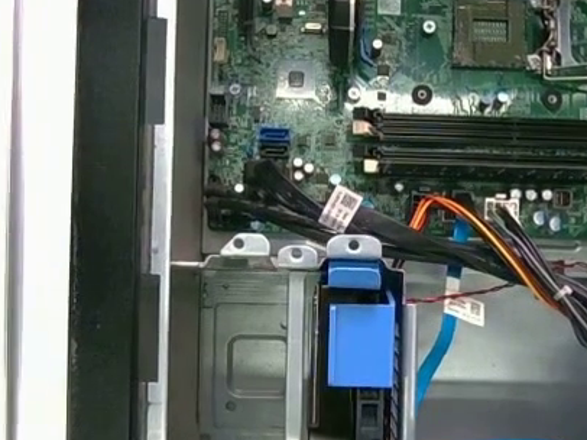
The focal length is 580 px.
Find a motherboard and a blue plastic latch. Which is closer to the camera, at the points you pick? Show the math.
Motherboard: pixel (379, 60), depth ≈ 32.7 cm
Blue plastic latch: pixel (363, 327), depth ≈ 18.3 cm
Depths: 18.3 < 32.7
Closer to the camera: blue plastic latch
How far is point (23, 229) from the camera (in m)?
0.337
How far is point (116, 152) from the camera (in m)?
0.164
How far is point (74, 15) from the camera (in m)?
0.166
